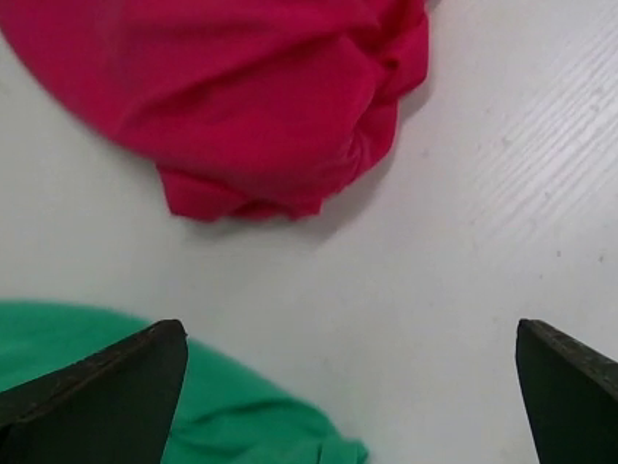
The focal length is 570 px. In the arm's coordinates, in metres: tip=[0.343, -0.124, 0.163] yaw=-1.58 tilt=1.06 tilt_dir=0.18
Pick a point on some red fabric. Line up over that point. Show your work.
Red fabric: at (242, 47)
Spot straight below the gripper: (451, 340)
Offset right in the image ~ -0.078 m
Offset up in the image ~ 0.132 m
Image right, in the arm's axes = (cos(yaw), sin(yaw)) = (cos(-1.58), sin(-1.58)) = (-0.009, -1.000)
Image up, in the arm's axes = (-sin(yaw), cos(yaw)) = (1.000, -0.009)
Move = offset right * image right + offset up * image up = -0.078 * (-0.009, -1.000) + 0.132 * (1.000, -0.009) = (0.133, 0.077) m
New position = tip + move = (0.343, -0.124) + (0.133, 0.077) = (0.476, -0.047) m
Distance to move = sqrt(0.133**2 + 0.077**2) = 0.154 m
Lined up before the move (within 0.02 m)? 0.154 >= 0.02, so no
